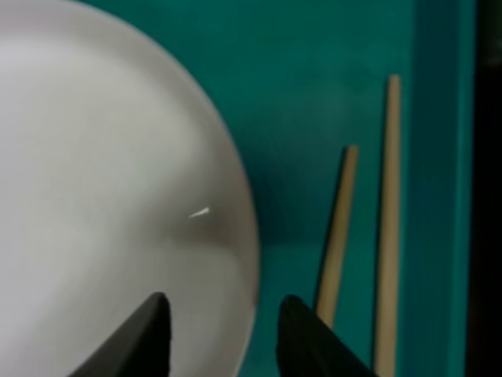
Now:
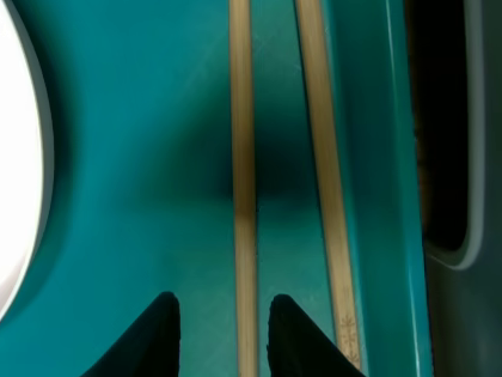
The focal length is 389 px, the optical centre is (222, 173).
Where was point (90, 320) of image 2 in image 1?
out of view
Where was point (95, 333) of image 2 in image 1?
out of view
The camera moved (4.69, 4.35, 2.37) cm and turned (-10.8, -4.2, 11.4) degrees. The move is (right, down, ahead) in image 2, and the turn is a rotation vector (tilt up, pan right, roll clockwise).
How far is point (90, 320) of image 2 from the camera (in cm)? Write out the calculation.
Same point in image 1: out of view, so can't triangulate
Depth: about 14.6 cm
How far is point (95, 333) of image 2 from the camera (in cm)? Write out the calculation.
Same point in image 1: out of view, so can't triangulate
Depth: about 14.7 cm
